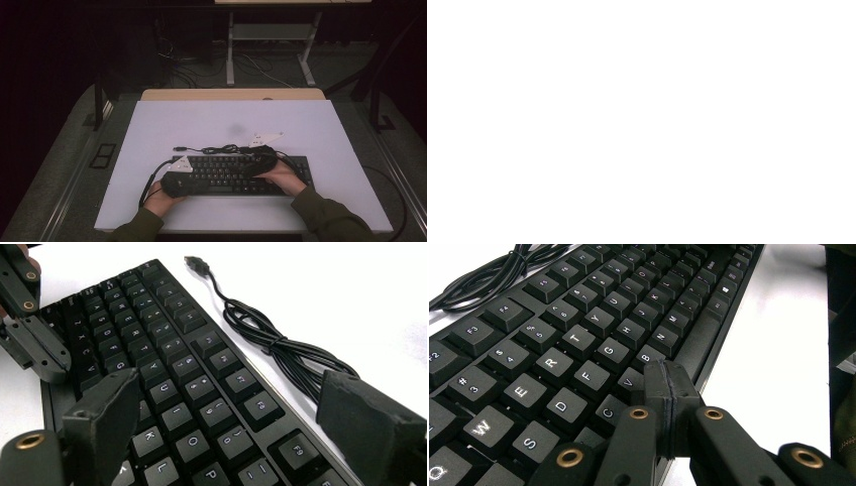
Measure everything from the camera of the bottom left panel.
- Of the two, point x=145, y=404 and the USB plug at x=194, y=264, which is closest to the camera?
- Point x=145, y=404 is nearer the lens.
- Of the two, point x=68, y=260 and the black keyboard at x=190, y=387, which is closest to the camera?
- The black keyboard at x=190, y=387 is nearer the lens.
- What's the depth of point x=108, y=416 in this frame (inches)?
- Around 2.6 inches.
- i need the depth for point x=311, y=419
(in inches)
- Depth: 5.8 inches.
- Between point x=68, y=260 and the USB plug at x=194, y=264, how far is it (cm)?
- 17.7 centimeters or so.
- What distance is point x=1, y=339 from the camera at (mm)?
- 139 millimeters.
